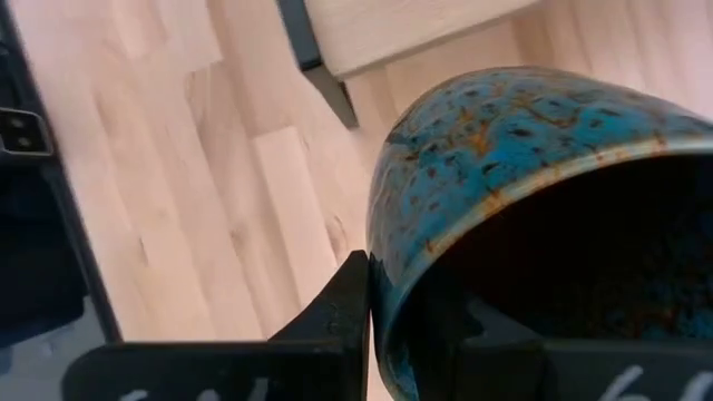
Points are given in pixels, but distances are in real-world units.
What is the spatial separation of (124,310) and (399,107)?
0.338 metres

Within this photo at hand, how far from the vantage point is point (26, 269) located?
0.372m

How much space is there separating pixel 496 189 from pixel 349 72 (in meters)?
0.136

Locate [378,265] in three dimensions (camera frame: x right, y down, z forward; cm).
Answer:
(0.6, 1.5, 8.6)

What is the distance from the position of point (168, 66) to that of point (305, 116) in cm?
14.3

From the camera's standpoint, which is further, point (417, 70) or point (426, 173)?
point (417, 70)

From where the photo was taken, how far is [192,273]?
353 mm

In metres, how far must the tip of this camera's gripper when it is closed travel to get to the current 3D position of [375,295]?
0.024

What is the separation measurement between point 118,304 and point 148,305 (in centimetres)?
3.3

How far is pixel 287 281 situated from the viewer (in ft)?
1.122

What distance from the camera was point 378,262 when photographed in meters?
0.086

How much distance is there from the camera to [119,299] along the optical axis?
365 mm

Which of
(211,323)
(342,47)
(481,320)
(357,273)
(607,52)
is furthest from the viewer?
(211,323)

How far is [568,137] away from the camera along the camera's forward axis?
2.60 inches

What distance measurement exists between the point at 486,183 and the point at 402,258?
0.022 m

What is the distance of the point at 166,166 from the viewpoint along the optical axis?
35.0 cm

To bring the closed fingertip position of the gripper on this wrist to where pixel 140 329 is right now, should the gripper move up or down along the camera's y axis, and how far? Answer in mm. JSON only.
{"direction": "down", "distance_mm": 110}

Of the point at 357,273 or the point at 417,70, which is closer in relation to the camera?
the point at 357,273

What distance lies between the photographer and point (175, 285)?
1.169ft

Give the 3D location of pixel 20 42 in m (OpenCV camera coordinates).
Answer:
(-0.334, -0.160, 0.361)

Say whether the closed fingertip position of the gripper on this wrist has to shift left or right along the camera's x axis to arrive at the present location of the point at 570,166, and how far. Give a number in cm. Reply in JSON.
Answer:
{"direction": "right", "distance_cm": 2.6}

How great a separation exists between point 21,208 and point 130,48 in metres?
0.203

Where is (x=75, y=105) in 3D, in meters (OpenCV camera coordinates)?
(-0.278, -0.097, 0.358)

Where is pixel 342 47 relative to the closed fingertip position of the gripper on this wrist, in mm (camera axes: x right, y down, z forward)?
(-16, -96, 71)

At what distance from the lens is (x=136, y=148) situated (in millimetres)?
353

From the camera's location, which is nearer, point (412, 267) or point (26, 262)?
point (412, 267)

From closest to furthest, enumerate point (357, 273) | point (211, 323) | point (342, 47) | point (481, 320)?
point (481, 320)
point (357, 273)
point (342, 47)
point (211, 323)
